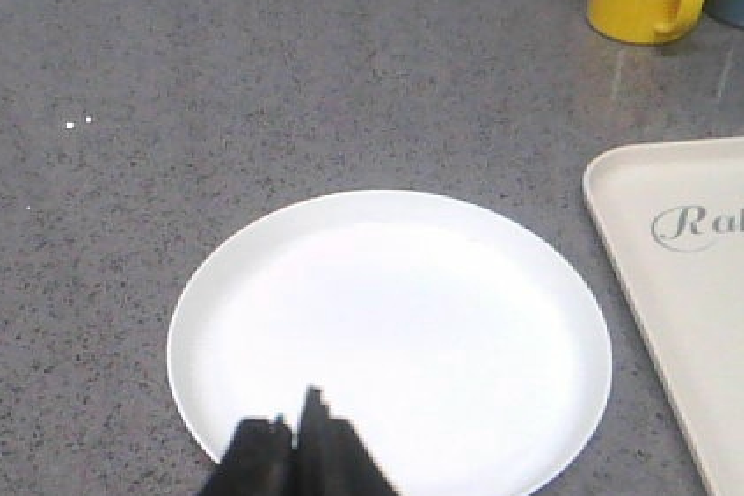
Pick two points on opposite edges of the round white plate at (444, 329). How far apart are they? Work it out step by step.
Real size ≈ 18.5 cm
Opposite edges: (188, 283), (601, 412)
Size in pixels = √((601 - 188)² + (412 - 283)²) = 433 px
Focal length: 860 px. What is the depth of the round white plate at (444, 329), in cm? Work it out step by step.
Depth = focal length × real size / size in pixels = 860 × 18.5 / 433 = 36.7 cm
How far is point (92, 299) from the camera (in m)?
0.421
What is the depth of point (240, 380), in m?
0.376
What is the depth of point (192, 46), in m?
0.585
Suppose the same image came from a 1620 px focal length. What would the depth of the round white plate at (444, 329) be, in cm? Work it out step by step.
Depth = focal length × real size / size in pixels = 1620 × 18.5 / 433 = 69.2 cm
